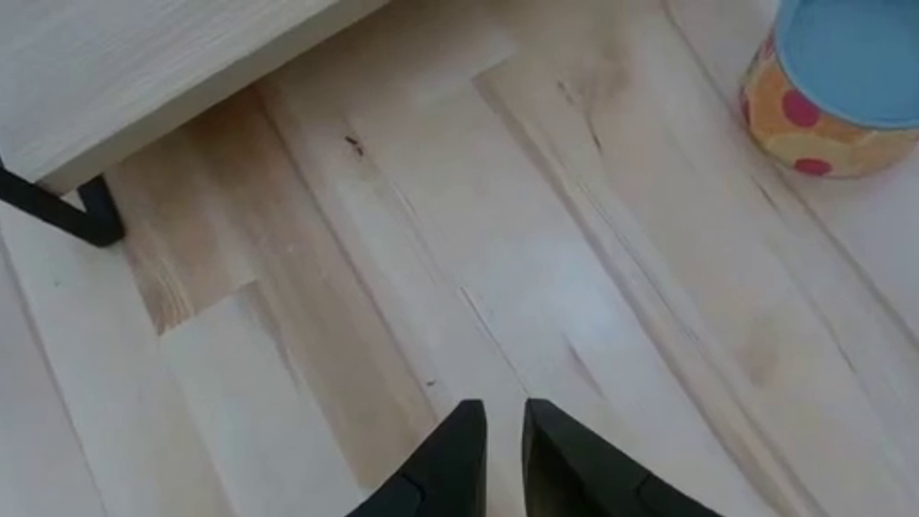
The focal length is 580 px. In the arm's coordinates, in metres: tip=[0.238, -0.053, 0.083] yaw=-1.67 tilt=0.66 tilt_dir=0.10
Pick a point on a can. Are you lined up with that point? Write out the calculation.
Can: pixel (871, 69)
Where the gripper would land, going straight down: (522, 455)
Error right in the image ≈ 0.114 m
Error up in the image ≈ 0.116 m
Image right, in the arm's axes = (cos(yaw), sin(yaw)) = (cos(-1.67), sin(-1.67)) = (-0.099, -0.995)
Image up, in the arm's axes = (-sin(yaw), cos(yaw)) = (0.995, -0.099)
Move = error right × image right + error up × image up = 0.114 × (-0.099, -0.995) + 0.116 × (0.995, -0.099) = (0.104, -0.125) m
New position = tip + move = (0.238, -0.053) + (0.104, -0.125) = (0.342, -0.178) m
Length of the move = √(0.104² + (-0.125)²) = 0.163 m
Lined up (within 0.02 m)? 0.163 ≥ 0.02, so no
